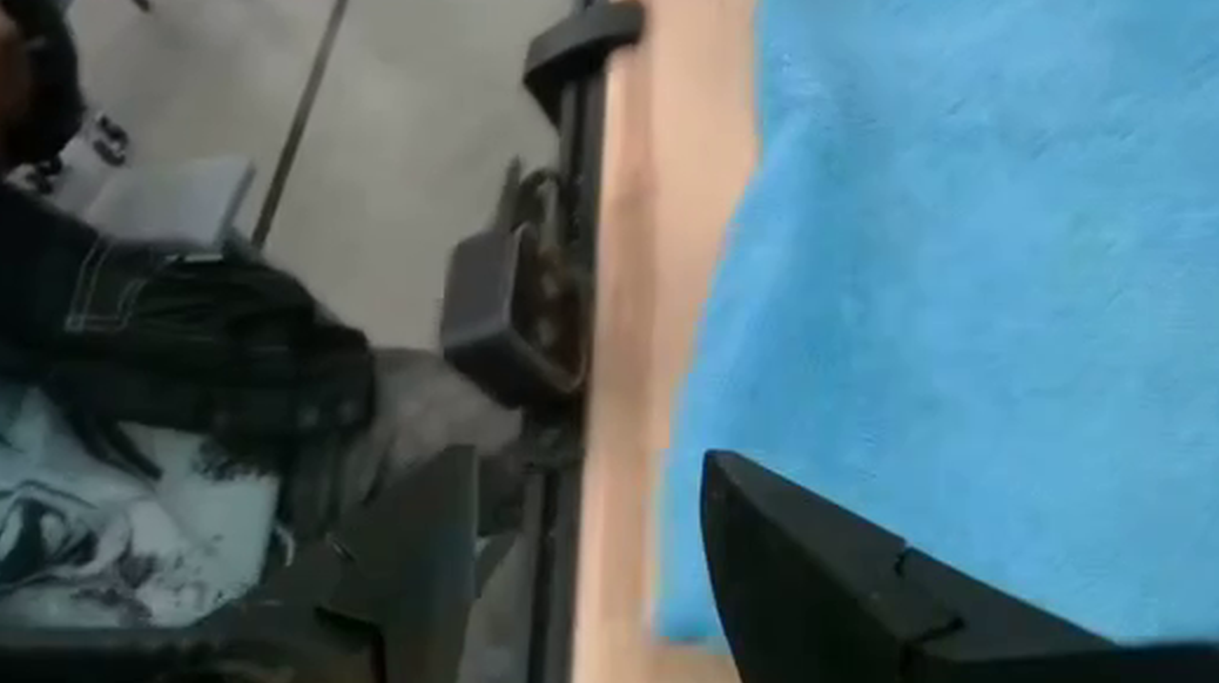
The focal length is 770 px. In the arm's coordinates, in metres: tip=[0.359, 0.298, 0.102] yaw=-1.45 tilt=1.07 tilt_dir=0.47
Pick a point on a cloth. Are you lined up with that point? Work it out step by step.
Cloth: at (980, 360)
Spot straight below the gripper: (800, 644)
Gap right in the image ≈ 0.059 m
Gap up in the image ≈ 0.062 m
Image right, in the arm's axes = (cos(yaw), sin(yaw)) = (cos(-1.45), sin(-1.45)) = (0.121, -0.993)
Image up, in the arm's axes = (-sin(yaw), cos(yaw)) = (0.993, 0.121)
Move = gap right × image right + gap up × image up = 0.059 × (0.121, -0.993) + 0.062 × (0.993, 0.121) = (0.069, -0.051) m
Goal = tip + move = (0.359, 0.298) + (0.069, -0.051) = (0.428, 0.247) m
Distance to move = √(0.069² + (-0.051)²) = 0.086 m
Lined up (within 0.02 m)? 0.086 ≥ 0.02, so no
